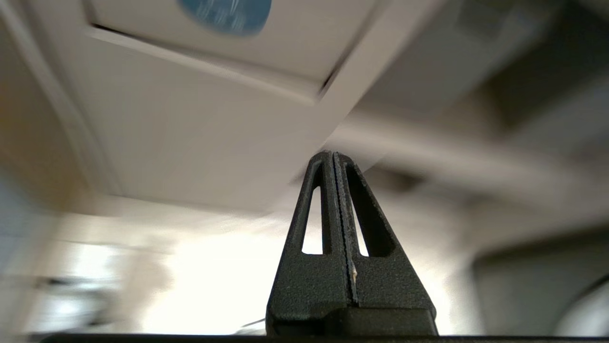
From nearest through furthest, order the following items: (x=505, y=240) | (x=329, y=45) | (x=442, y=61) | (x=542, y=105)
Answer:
(x=329, y=45)
(x=442, y=61)
(x=542, y=105)
(x=505, y=240)

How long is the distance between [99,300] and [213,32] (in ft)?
2.213

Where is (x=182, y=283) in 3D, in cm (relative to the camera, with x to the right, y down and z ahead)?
(-31.0, 27.3, 77.1)

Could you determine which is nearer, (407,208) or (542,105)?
(542,105)

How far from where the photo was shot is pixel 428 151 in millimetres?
649

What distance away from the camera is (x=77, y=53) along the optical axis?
1.202 ft

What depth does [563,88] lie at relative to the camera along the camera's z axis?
2.061ft

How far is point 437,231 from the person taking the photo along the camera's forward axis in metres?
1.096

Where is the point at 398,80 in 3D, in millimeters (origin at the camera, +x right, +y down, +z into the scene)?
(167, -169, 548)

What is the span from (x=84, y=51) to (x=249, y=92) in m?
0.198

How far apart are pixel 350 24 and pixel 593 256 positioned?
0.857 meters

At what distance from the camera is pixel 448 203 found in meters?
1.078

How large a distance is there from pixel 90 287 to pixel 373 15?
79.6cm

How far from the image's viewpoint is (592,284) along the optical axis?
73.2 centimetres

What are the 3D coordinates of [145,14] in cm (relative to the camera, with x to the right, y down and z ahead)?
(-17.4, -17.4, 33.1)

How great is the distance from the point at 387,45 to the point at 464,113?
501mm

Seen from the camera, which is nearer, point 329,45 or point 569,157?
point 329,45

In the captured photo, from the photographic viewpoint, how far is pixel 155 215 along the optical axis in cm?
81.3

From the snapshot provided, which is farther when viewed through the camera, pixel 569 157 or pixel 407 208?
pixel 407 208

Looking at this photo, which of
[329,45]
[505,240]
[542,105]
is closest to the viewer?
[329,45]

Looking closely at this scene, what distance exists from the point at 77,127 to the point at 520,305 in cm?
116.0

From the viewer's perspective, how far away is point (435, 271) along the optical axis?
3.493 ft

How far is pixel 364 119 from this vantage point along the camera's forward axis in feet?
2.029
